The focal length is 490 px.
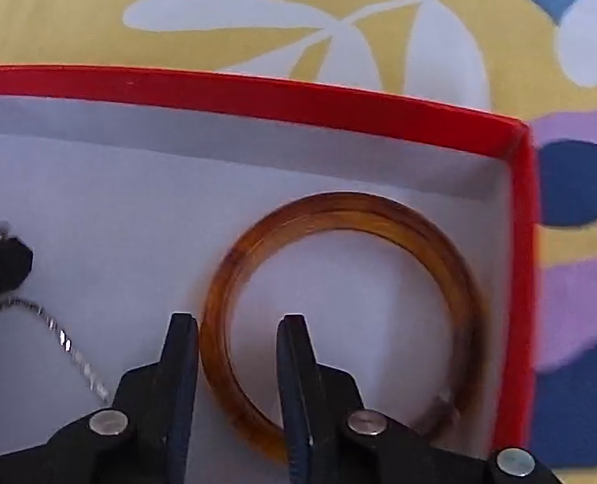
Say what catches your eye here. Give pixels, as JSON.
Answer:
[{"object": "amber bangle", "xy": [384, 218]}]

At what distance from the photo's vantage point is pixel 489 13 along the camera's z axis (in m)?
0.18

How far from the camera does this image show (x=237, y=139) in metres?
0.15

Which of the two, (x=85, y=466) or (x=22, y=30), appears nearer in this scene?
(x=85, y=466)

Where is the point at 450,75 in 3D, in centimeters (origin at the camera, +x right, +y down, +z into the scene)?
(5.6, -5.9, 16.5)

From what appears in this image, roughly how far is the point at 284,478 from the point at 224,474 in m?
0.02

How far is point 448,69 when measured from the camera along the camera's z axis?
0.546 ft

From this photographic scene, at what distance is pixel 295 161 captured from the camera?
149mm

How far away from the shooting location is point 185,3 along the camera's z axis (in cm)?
18.7

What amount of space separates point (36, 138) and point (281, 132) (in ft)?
0.32

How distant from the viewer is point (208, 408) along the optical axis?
128 millimetres

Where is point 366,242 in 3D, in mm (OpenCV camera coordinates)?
(20, 0, 146)

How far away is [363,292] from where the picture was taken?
139mm

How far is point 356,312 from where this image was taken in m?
0.14

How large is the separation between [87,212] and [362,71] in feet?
0.36

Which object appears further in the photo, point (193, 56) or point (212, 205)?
point (193, 56)

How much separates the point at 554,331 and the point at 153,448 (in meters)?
0.11
